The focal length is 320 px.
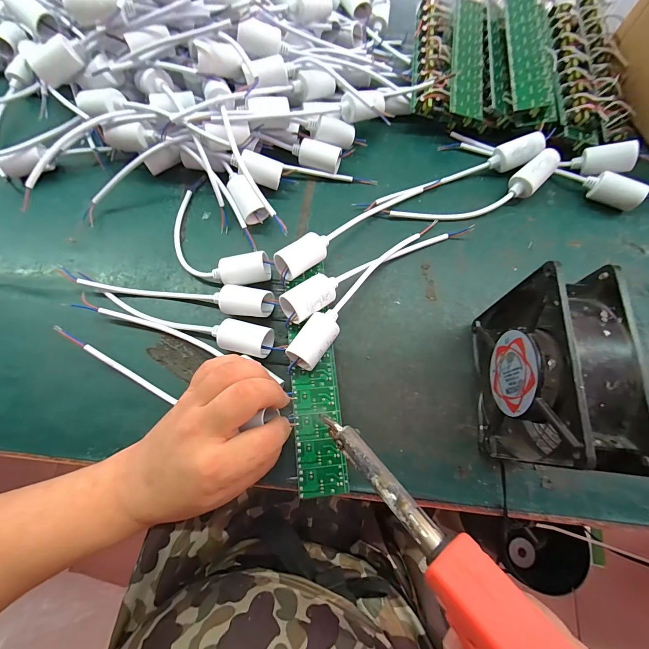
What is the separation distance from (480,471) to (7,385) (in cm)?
41.8

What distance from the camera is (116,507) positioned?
21.5 cm

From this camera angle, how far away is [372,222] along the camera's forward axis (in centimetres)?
34.6

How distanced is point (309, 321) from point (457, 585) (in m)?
0.187

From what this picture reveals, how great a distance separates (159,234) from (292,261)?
0.162 metres

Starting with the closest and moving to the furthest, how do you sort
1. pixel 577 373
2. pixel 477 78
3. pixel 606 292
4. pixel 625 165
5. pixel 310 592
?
1. pixel 577 373
2. pixel 606 292
3. pixel 310 592
4. pixel 625 165
5. pixel 477 78

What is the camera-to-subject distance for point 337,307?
282 mm

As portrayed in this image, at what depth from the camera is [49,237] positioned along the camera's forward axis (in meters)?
0.343

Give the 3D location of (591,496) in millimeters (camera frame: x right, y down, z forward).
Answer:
(213, 138, 256)

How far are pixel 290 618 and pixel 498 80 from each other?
58.3 centimetres

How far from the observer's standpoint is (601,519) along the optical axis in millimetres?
253

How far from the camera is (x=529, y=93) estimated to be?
0.347 metres

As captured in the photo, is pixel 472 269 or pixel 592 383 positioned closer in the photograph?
pixel 592 383

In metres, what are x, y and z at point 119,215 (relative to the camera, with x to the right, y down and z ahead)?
(-0.227, -0.121, 0.356)

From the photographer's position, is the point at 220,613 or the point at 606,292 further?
the point at 220,613

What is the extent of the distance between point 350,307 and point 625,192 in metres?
0.307

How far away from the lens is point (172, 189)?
36.2 centimetres

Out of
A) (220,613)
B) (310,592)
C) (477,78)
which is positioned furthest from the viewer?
(477,78)

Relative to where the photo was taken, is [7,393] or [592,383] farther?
[7,393]

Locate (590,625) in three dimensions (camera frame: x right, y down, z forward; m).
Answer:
(0.849, 0.959, 1.022)

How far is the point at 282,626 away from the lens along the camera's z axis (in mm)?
242

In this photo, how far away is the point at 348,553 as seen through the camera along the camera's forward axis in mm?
341

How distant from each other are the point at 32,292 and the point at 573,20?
2.236 ft
